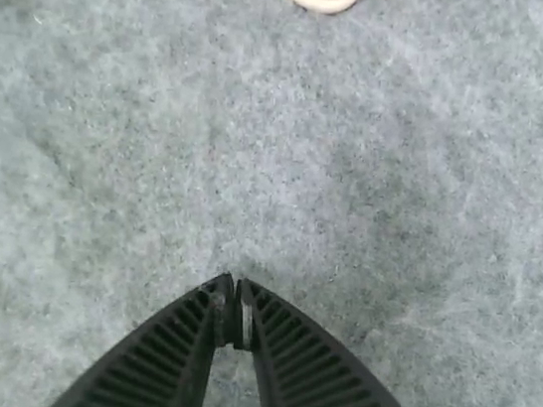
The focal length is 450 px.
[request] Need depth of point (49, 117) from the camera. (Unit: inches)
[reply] 5.3
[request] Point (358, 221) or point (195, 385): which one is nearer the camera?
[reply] point (195, 385)
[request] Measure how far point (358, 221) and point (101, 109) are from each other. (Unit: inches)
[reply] 3.7
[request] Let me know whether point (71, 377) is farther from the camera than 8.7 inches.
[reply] No
